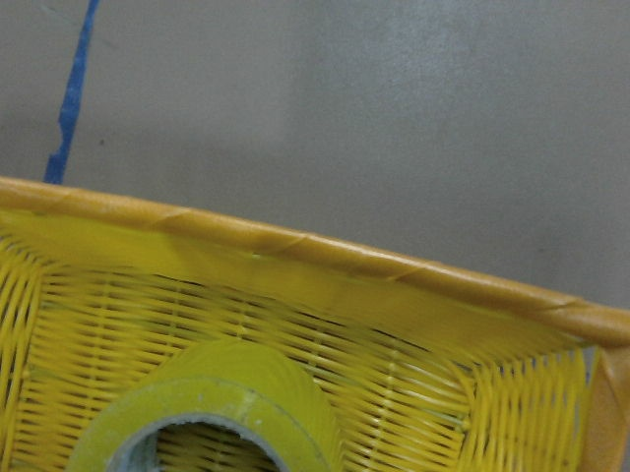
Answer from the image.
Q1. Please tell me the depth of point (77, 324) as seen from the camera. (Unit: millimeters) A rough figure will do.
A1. Roughly 225 millimeters.

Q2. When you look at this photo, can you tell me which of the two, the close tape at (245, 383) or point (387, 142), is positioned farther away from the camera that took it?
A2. Point (387, 142).

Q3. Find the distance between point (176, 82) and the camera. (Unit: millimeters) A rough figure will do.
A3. Roughly 234 millimeters.

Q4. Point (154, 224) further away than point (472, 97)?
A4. Nope.

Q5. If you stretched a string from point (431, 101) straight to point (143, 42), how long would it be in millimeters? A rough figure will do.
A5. Roughly 151 millimeters.

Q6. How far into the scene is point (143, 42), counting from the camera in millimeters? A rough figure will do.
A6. Roughly 235 millimeters.

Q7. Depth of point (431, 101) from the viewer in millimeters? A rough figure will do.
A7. Roughly 228 millimeters.

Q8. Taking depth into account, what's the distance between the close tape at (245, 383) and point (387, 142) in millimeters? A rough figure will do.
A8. Roughly 133 millimeters.

